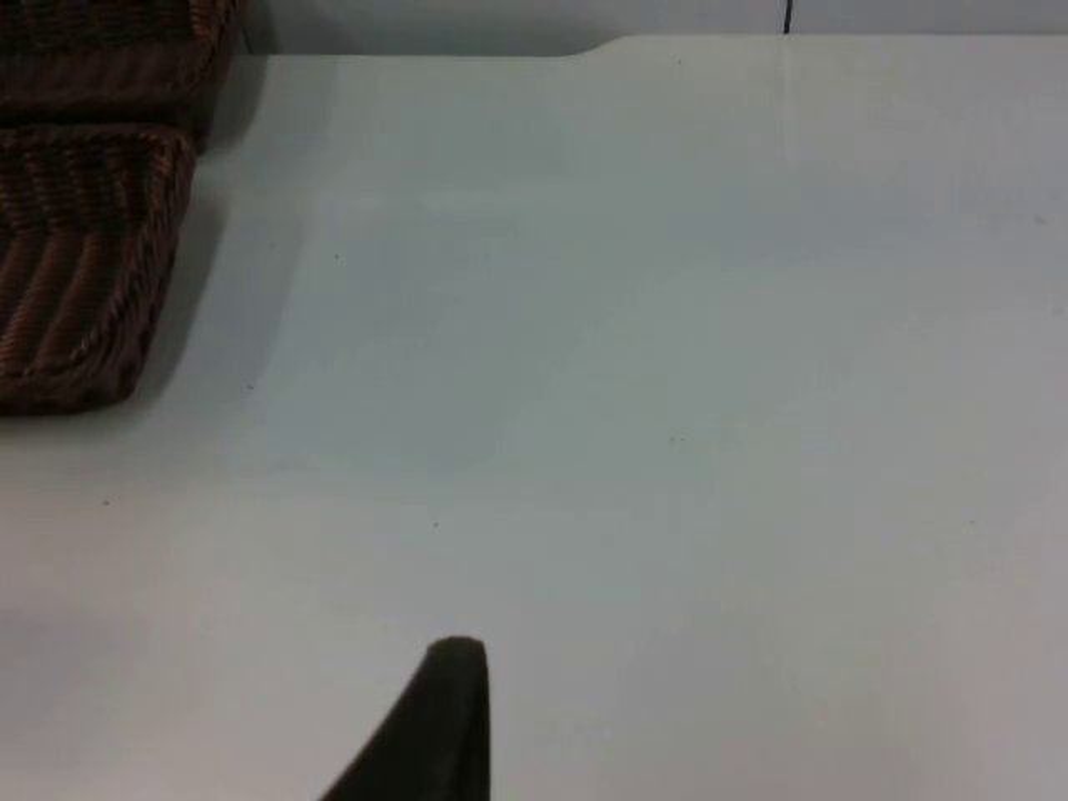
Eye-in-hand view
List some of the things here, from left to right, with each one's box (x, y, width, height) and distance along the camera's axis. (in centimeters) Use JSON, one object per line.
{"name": "brown wicker basket", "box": [0, 125, 195, 289], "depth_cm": 59.7}
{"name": "brown wicker basket", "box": [0, 0, 245, 149], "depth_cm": 70.9}

